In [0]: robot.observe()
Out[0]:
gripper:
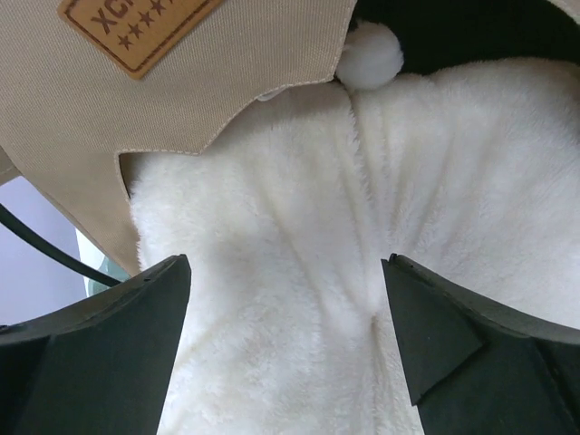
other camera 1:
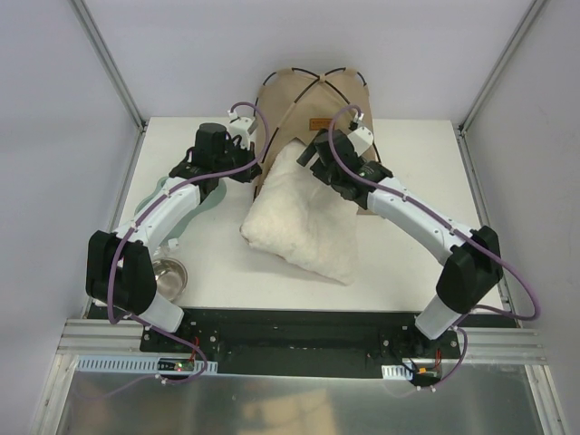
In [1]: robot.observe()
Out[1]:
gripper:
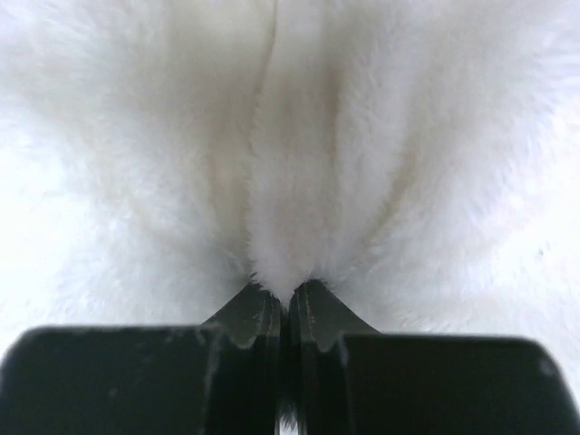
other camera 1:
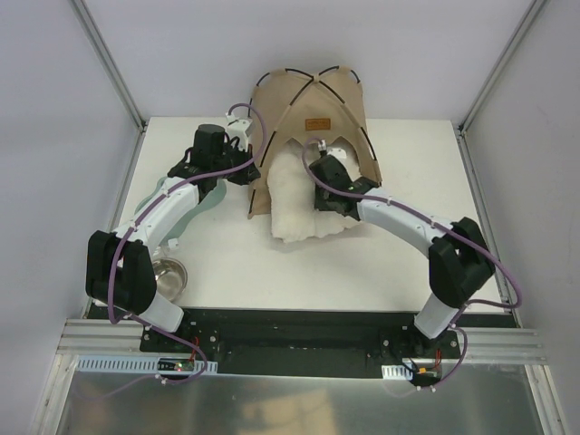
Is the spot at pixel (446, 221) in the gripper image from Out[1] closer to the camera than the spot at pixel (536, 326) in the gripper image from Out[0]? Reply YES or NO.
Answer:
NO
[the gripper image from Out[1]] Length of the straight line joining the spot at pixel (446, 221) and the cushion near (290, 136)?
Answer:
roughly 5.8 centimetres
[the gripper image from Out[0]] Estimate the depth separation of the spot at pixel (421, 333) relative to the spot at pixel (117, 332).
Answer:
roughly 2.4 centimetres
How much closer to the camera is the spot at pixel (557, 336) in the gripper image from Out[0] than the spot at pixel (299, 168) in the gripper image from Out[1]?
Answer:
4.8 centimetres
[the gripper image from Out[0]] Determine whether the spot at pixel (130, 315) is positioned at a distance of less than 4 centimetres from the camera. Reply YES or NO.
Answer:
NO
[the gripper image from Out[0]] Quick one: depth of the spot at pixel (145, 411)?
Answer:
roughly 10.3 centimetres
